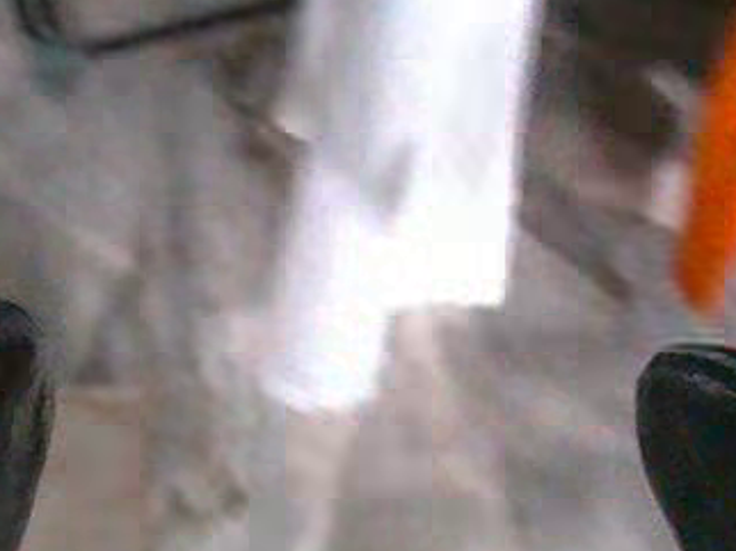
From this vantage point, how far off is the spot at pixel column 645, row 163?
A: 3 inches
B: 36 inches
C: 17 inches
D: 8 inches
B

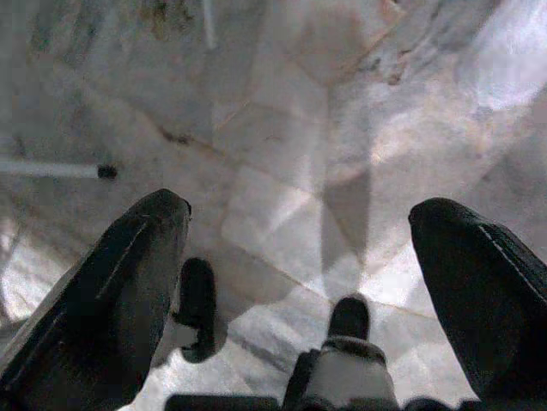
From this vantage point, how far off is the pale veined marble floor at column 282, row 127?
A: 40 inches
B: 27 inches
B

